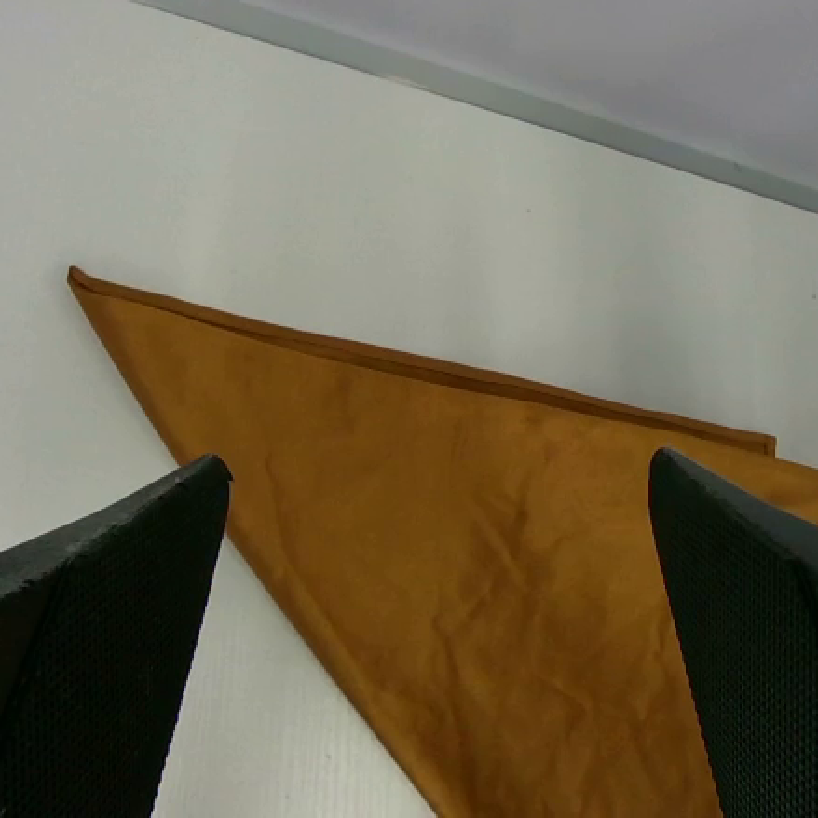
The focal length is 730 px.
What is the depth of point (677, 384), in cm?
52.0
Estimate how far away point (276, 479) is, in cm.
39.4
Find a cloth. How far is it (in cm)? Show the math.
Pixel: (438, 518)
Edge pixels: (386, 746), (476, 371)
Size in pixels = sqrt((476 - 386)**2 + (746 - 371)**2) = 386 px
Real size ~ 21.8 cm
Distance from the camera = focal length * real size / size in pixels = 730 * 21.8 / 386 = 41.2 cm
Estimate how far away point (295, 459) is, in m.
0.400
